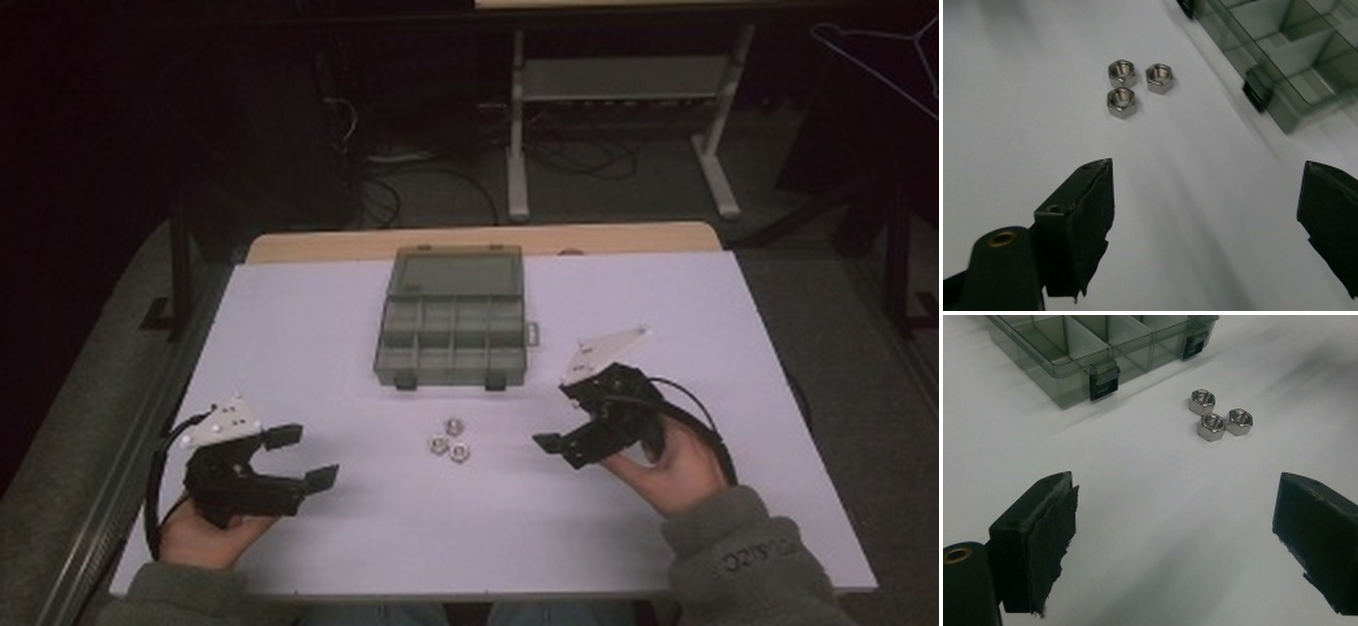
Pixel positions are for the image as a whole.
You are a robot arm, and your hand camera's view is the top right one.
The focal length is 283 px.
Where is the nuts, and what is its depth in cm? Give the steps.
Location: (1131, 85)
Opposite edges: (1109, 73), (1135, 73)
Apparent size = 1135 - 1109 = 26 px
Real size ≈ 2.2 cm
Depth = focal length · real size / apparent size = 283 · 2.2 / 26 = 23.9 cm
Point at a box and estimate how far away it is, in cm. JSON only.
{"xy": [1320, 59], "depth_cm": 23.0}
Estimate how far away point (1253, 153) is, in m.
0.207
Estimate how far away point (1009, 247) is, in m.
0.060
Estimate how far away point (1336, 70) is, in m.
0.226
